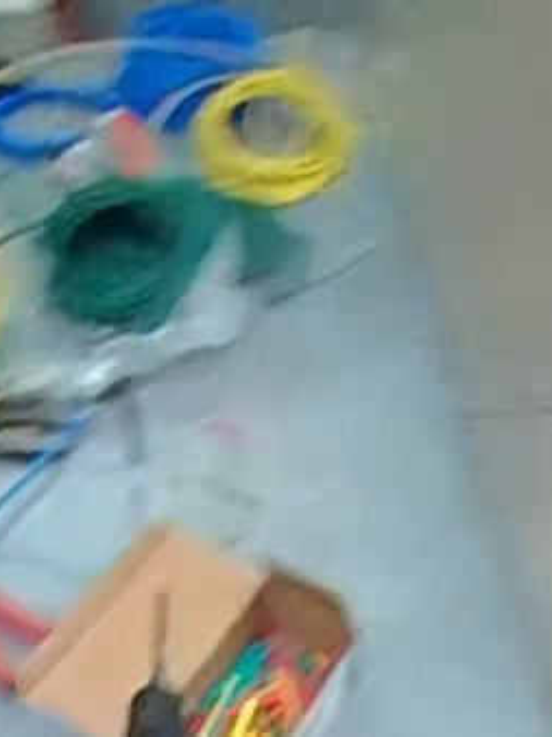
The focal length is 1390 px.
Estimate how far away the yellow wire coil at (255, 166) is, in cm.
172.2
